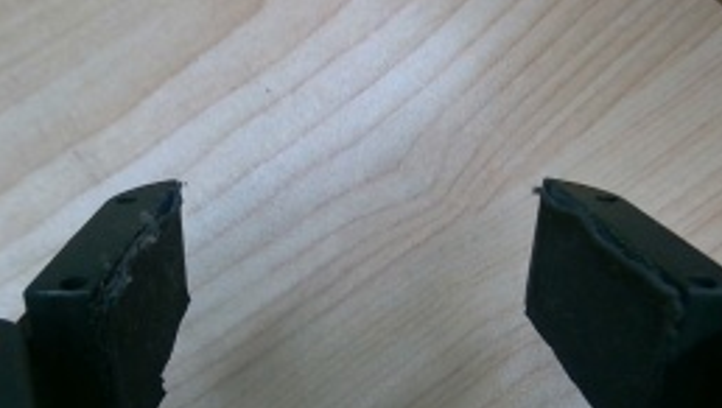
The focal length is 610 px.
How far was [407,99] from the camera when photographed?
5.62 inches

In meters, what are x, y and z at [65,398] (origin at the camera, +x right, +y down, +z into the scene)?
(-0.037, 0.024, 0.071)

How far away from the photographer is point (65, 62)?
0.144 meters

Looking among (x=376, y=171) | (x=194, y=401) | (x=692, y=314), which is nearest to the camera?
(x=692, y=314)

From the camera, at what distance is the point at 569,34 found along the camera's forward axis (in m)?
0.151

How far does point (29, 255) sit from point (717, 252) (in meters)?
0.144

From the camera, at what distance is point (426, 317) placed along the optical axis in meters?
0.122

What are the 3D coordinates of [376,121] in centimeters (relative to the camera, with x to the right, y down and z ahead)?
(0.3, -1.9, 14.0)

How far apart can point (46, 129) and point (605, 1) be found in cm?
13.8

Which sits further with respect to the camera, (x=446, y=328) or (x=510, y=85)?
(x=510, y=85)

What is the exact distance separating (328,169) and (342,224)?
1.4cm

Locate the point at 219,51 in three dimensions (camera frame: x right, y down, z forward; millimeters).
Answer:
(-34, -37, 147)

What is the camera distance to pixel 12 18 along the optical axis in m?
0.149

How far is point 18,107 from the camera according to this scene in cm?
13.9

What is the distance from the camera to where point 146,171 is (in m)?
0.133

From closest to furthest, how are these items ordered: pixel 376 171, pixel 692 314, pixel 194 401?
pixel 692 314
pixel 194 401
pixel 376 171

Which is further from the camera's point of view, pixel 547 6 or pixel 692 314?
pixel 547 6

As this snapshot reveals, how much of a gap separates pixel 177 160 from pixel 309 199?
0.031m

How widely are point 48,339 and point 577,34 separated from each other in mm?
133

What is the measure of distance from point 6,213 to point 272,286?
6.1 centimetres

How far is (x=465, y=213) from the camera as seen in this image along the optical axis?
0.132 meters

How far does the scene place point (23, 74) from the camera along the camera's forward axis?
143mm

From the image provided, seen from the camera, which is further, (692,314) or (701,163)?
(701,163)
